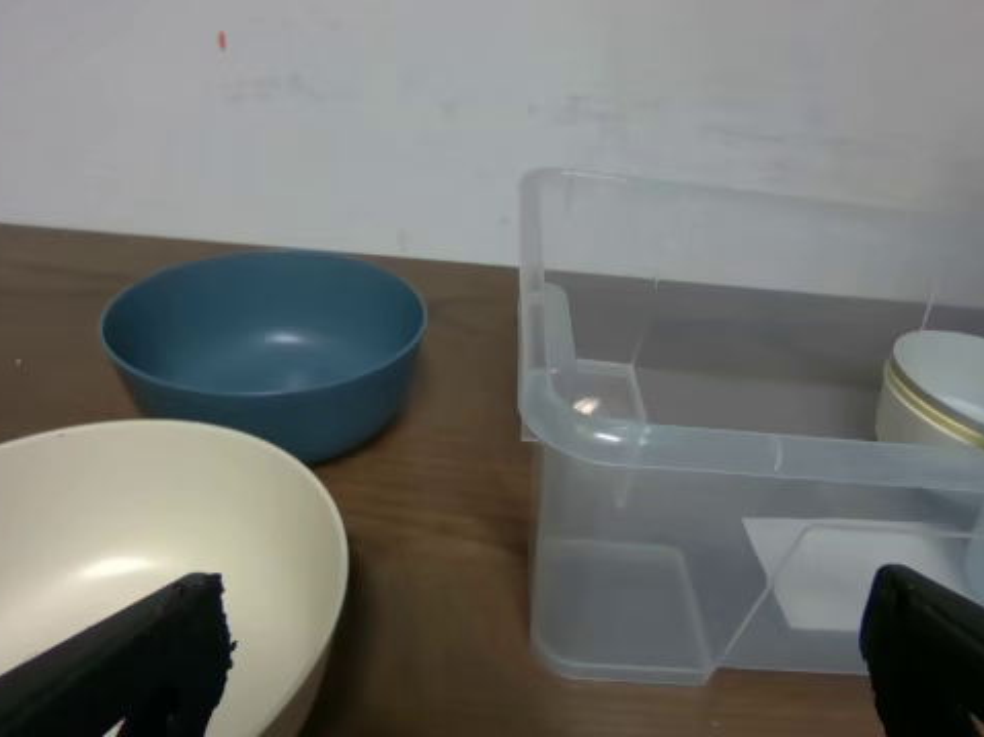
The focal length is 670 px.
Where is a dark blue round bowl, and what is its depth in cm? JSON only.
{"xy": [261, 339], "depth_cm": 43.2}
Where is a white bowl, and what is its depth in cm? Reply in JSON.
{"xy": [56, 524], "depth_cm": 27.2}
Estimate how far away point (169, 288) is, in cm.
38.6
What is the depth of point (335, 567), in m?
0.24
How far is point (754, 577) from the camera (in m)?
0.22
